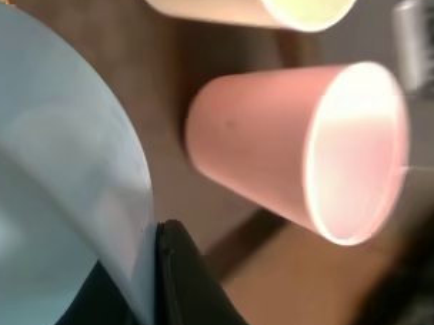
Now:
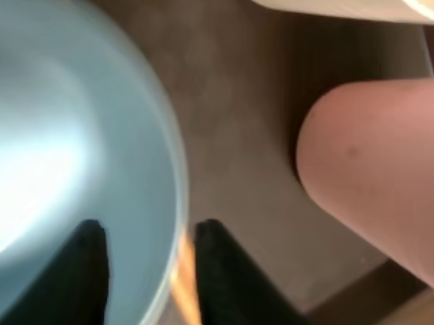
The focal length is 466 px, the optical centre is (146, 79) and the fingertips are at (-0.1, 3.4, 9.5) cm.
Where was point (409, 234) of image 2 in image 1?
[271, 179]
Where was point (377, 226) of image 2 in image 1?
[250, 177]
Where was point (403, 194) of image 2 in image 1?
[267, 150]
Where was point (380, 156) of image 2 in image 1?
[249, 125]
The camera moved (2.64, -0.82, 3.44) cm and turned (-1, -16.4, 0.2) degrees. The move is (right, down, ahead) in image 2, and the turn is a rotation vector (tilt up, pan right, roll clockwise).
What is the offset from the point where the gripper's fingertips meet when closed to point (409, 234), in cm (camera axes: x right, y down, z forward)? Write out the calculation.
Same point in image 1: (271, 179)
Lens distortion: small
Without the rotation = (271, 179) rotated by (1, 16.4, -0.2) degrees = (430, 182)
Parallax in y = 182 - 234 = -52 px
Pixels from centre = 182 - 79 = 103 px
Depth = (focal length · move down - pixels from centre · move ahead) / parallax = (466 · (-0.82) - 103 · 3.44) / (-52) = (-382.12 - 354.32) / (-52) = -736.44 / (-52) = 14.2 cm
Right of the camera = (x - centre x) · depth / focal length = (409 - 146) · 14.2 / 466 = 8.0 cm
Down from the camera = (y - centre y) · depth / focal length = (234 - 79) · 14.2 / 466 = 4.7 cm
From the fingertips = (right, down, depth) - fingertips = (8.0, 4.7, 14.2) - (-0.1, 3.4, 9.5) = (8.1, 1.3, 4.7) cm
Between the fingers? no
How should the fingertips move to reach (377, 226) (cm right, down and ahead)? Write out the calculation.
Same point in image 1: (250, 177)
Lens distortion: small
Without the rotation = (250, 177) rotated by (1, 16.4, -0.2) degrees = (404, 179)
Parallax in y = 179 - 226 = -47 px
Pixels from centre = 179 - 79 = 100 px
Depth = (focal length · move down - pixels from centre · move ahead) / parallax = (466 · (-0.82) - 100 · 3.44) / (-47) = (-382.12 - 344) / (-47) = -726.12 / (-47) = 15.4 cm
Right of the camera = (x - centre x) · depth / focal length = (377 - 146) · 15.4 / 466 = 7.6 cm
Down from the camera = (y - centre y) · depth / focal length = (226 - 79) · 15.4 / 466 = 4.9 cm
From the fingertips = (right, down, depth) - fingertips = (7.6, 4.9, 15.4) - (-0.1, 3.4, 9.5) = (7.7, 1.5, 5.9) cm
Between the fingers? no
